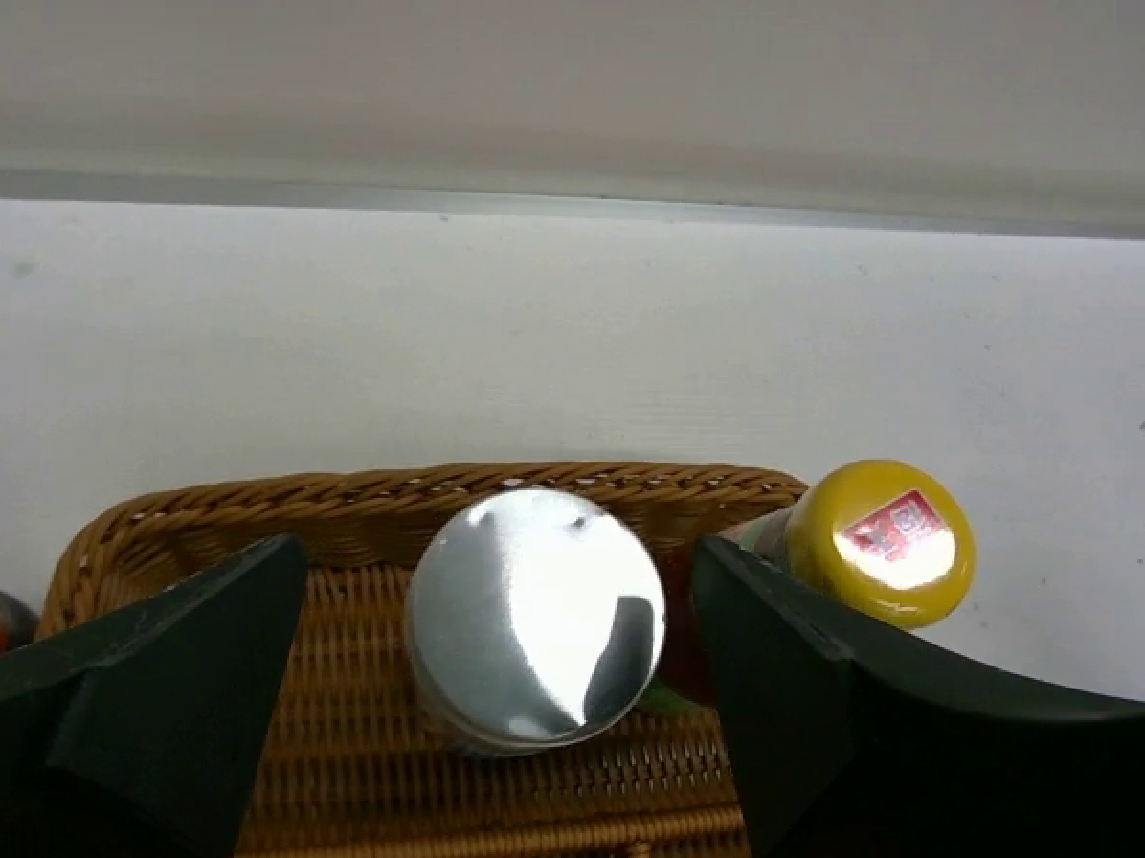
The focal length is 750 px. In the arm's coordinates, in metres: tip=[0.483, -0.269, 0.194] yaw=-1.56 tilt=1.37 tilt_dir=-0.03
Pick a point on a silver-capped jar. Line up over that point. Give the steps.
Silver-capped jar: at (535, 604)
Going straight down, the gripper lands at: (483, 584)
Offset right in the picture ~ 0.012 m
Offset up in the picture ~ -0.004 m
Picture right, in the arm's axes = (cos(yaw), sin(yaw)) = (cos(-1.56), sin(-1.56)) = (0.011, -1.000)
Picture up, in the arm's axes = (-sin(yaw), cos(yaw)) = (1.000, 0.011)
Move = offset right * picture right + offset up * picture up = 0.012 * (0.011, -1.000) + (-0.004) * (1.000, 0.011) = (-0.004, -0.012) m
Goal = tip + move = (0.483, -0.269) + (-0.004, -0.012) = (0.479, -0.281) m
Length of the move = sqrt((-0.004)**2 + (-0.012)**2) = 0.013 m
Already lined up (within 0.02 m)? 0.013 < 0.02, so yes
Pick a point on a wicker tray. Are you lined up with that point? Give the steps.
Wicker tray: at (372, 822)
Going straight down, the gripper lands at: (483, 584)
Offset right in the picture ~ -0.022 m
Offset up in the picture ~ -0.042 m
Picture right, in the arm's axes = (cos(yaw), sin(yaw)) = (cos(-1.56), sin(-1.56)) = (0.011, -1.000)
Picture up, in the arm's axes = (-sin(yaw), cos(yaw)) = (1.000, 0.011)
Move = offset right * picture right + offset up * picture up = -0.022 * (0.011, -1.000) + (-0.042) * (1.000, 0.011) = (-0.042, 0.022) m
Goal = tip + move = (0.483, -0.269) + (-0.042, 0.022) = (0.441, -0.247) m
Length of the move = sqrt((-0.042)**2 + 0.022**2) = 0.047 m
Lined up (within 0.02 m)? 0.047 >= 0.02, so no
